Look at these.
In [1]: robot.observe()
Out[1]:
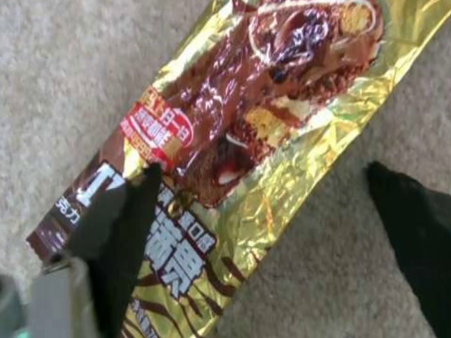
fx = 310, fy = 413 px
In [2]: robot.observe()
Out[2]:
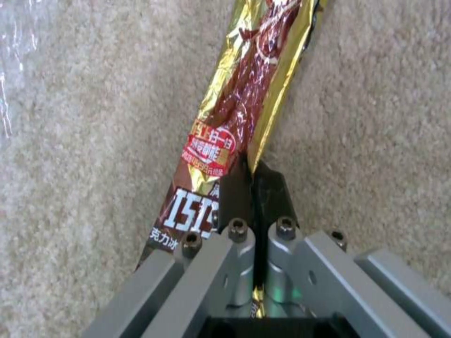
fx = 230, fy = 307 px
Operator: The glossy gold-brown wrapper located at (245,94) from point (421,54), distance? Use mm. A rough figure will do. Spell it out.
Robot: eighty-two millimetres
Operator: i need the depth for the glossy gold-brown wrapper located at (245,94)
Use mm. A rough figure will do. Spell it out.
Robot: one hundred seventeen millimetres
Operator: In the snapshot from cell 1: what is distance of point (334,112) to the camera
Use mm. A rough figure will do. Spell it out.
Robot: one hundred nine millimetres
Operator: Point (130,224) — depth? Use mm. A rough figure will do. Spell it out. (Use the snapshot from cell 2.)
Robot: one hundred twenty-one millimetres
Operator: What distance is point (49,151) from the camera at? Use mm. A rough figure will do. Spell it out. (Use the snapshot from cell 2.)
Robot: one hundred thirty-one millimetres
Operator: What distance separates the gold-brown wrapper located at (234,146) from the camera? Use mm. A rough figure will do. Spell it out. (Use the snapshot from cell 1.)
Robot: one hundred fourteen millimetres
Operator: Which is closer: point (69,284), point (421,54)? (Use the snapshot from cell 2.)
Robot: point (421,54)
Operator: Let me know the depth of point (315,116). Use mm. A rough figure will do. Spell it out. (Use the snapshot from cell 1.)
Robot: one hundred ten millimetres
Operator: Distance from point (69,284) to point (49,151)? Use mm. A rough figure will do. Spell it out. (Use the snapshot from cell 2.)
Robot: fifty-eight millimetres
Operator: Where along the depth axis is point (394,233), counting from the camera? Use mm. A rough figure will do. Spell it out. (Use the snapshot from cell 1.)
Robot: one hundred four millimetres
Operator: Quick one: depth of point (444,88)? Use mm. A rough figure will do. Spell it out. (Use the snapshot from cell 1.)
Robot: one hundred ten millimetres
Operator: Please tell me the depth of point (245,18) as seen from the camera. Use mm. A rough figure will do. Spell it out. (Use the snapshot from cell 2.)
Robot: one hundred eighteen millimetres
